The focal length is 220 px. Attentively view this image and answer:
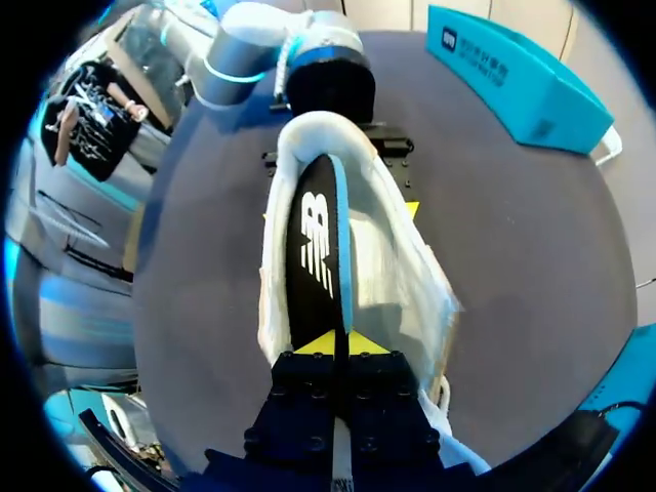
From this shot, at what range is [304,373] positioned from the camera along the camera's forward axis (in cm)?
7.4

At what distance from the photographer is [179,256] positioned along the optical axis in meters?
0.225

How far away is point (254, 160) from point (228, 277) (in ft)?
0.510

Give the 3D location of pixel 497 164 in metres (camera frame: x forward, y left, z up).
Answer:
(0.207, -0.198, 0.112)

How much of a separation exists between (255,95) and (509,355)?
55.3 centimetres

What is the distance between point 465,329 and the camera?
0.163 m

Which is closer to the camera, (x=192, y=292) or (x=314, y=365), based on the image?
(x=314, y=365)

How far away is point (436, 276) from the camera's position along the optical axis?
92 mm

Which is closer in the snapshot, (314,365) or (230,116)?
(314,365)

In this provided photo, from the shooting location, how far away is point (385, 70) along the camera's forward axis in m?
0.292

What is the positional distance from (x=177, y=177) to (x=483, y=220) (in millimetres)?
449

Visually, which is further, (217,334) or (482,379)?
(217,334)

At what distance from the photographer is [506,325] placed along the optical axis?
0.156 metres

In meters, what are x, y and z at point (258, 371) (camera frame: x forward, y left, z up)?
(0.174, 0.081, -0.115)

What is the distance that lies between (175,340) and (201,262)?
10.8cm

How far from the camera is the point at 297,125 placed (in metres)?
0.092

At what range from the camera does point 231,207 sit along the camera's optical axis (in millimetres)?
233
